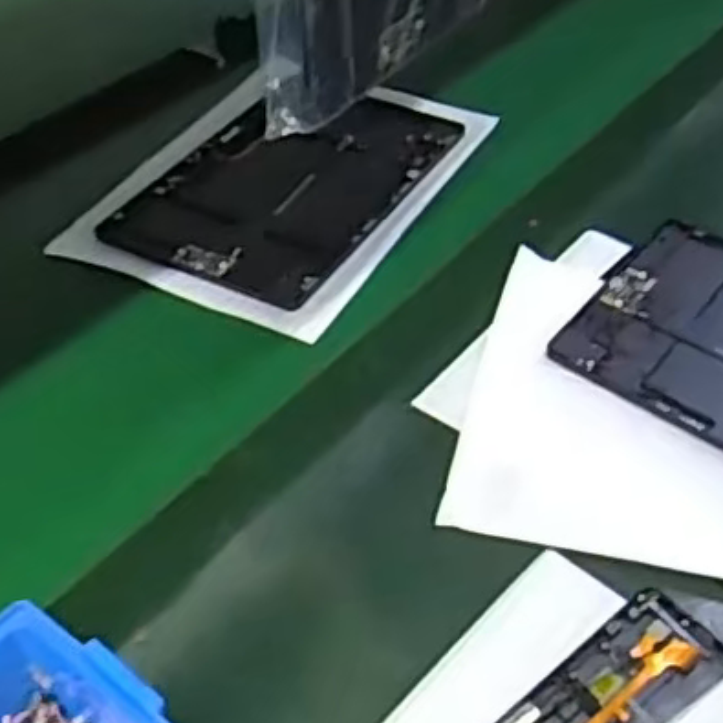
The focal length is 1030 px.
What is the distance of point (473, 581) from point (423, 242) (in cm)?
25.2

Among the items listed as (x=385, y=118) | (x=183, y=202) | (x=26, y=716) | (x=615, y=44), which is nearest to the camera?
(x=26, y=716)

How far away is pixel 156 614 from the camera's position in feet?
1.554

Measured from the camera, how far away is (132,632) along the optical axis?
0.466 metres

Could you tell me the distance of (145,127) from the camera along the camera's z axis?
793mm

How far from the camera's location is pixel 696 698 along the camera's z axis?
1.469 ft

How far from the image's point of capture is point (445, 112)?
78.9 cm

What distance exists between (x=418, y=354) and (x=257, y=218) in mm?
171

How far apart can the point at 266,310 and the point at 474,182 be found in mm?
188

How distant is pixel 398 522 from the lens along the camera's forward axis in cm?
51.4

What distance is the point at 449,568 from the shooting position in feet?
1.641

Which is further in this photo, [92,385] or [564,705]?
[92,385]

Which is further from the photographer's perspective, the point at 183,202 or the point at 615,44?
the point at 615,44

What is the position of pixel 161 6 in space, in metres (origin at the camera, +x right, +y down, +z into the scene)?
(-0.195, -0.350, 1.034)

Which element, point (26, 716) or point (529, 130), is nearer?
point (26, 716)

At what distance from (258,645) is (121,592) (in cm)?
6.7

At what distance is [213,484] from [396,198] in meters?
0.266

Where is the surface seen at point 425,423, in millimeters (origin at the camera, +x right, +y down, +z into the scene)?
(35, 33, 556)

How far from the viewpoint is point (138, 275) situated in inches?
25.84

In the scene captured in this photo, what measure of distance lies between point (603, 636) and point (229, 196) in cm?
39.9

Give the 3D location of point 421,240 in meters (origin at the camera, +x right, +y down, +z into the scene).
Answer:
(0.040, -0.079, 0.671)

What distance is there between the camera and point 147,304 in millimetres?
638

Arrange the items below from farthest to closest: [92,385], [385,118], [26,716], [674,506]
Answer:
1. [385,118]
2. [92,385]
3. [674,506]
4. [26,716]
